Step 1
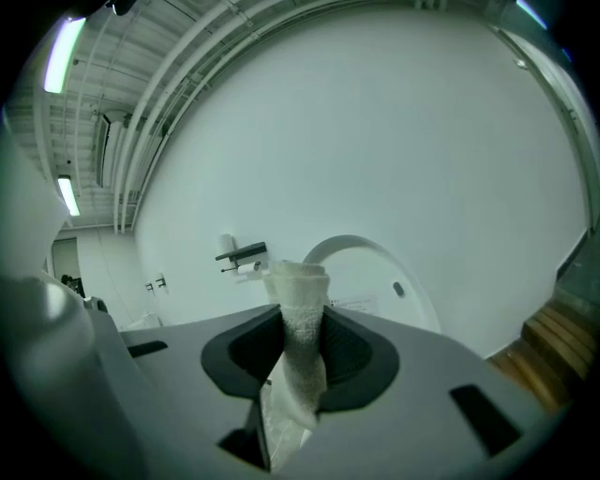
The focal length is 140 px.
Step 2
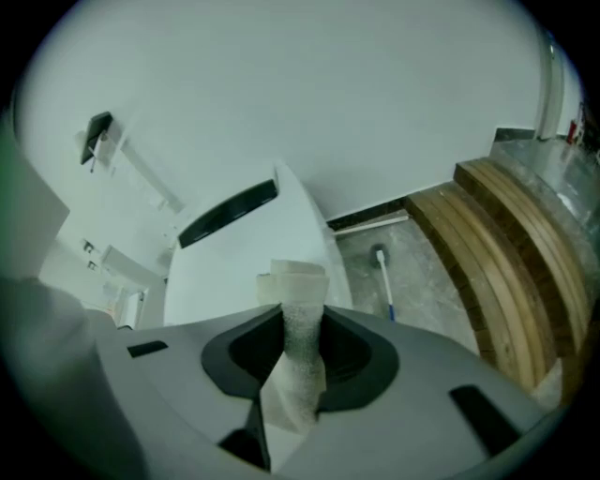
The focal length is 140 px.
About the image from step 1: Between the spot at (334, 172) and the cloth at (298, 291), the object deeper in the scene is the spot at (334, 172).
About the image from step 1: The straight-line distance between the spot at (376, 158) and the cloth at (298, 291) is fifty-five centimetres.
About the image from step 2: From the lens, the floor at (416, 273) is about forty-eight centimetres away.
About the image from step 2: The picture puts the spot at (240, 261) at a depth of twenty-one centimetres.
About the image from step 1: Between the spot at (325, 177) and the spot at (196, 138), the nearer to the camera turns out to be the spot at (325, 177).
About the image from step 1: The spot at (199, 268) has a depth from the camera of ninety-two centimetres.
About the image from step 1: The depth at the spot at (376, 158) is forty-four centimetres.
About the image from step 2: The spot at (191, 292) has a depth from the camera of twenty-two centimetres.
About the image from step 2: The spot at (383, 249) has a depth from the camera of fifty-seven centimetres.
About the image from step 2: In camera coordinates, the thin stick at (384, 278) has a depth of fifty-two centimetres.
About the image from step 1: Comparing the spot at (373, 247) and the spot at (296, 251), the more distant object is the spot at (296, 251).
